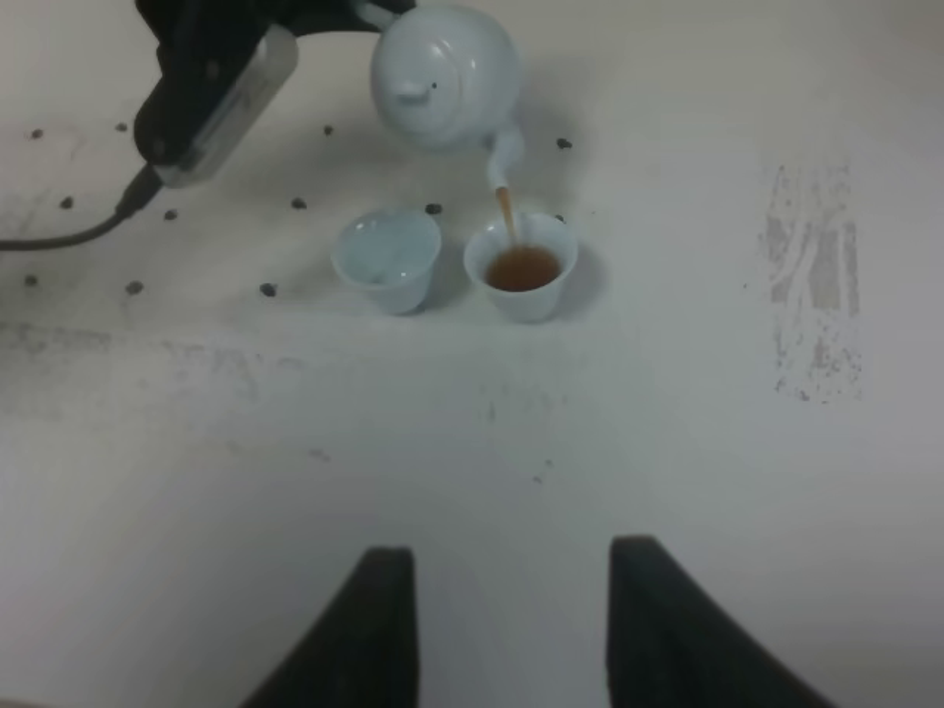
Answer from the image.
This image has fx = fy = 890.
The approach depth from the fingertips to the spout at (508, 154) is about 39.1 centimeters.
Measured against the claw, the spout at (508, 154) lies right.
